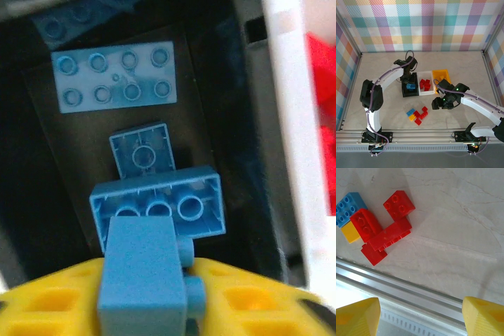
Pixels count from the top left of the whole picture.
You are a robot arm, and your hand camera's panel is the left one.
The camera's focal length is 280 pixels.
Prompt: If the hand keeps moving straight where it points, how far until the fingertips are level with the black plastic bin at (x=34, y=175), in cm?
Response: 6.1 cm.

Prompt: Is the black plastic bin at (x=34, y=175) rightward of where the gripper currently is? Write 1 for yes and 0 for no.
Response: 0

